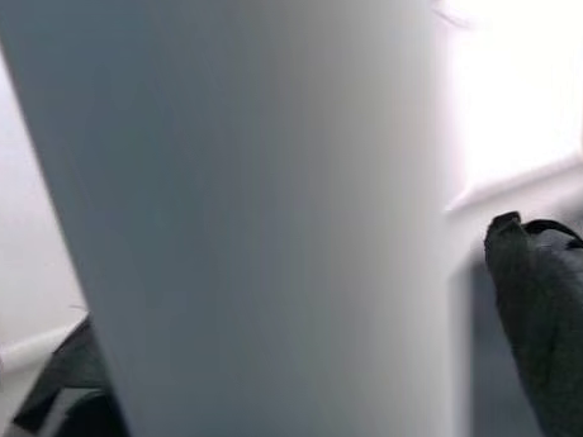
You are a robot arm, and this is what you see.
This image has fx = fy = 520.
Question: How far from the camera would you say the spot at (127, 416) is, in cm?
Answer: 6.4 cm

Question: What's the camera's distance to the spot at (555, 394), in cm?
Answer: 7.2 cm

Question: depth of the spot at (563, 252)
Use cm.
Answer: 7.7 cm

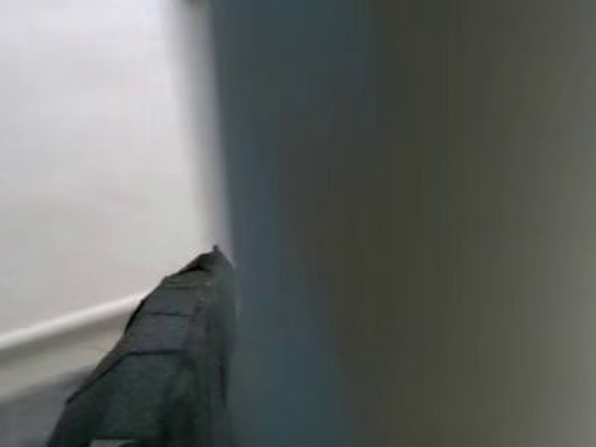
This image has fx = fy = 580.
Question: How far from the camera would you say the spot at (585, 155) is, in cm?
Answer: 4.8 cm

Question: What's the camera's distance to the spot at (149, 424), in cm?
Answer: 6.2 cm

Question: depth of the spot at (444, 42)
Use cm.
Answer: 4.6 cm

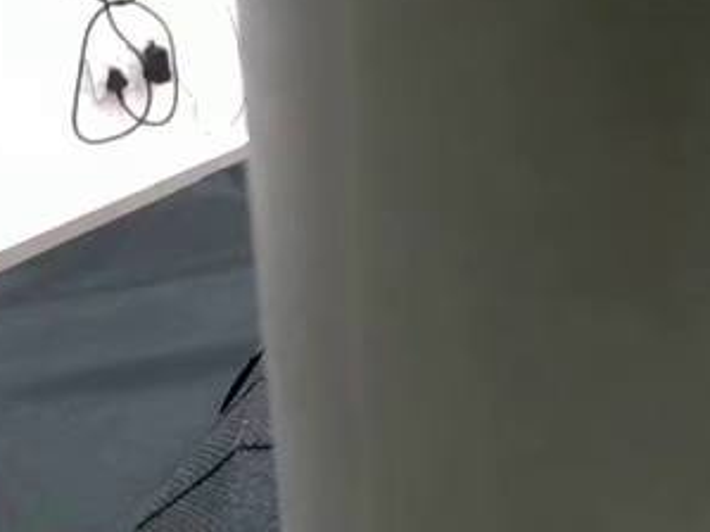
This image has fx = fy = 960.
Question: How far from the camera would you say the spot at (205, 476) is, in cm?
Answer: 7.7 cm

Question: What's the camera's distance to the leg at (649, 165), in cm?
Answer: 4.1 cm

Question: depth of the spot at (416, 153)
Use cm.
Answer: 4.5 cm

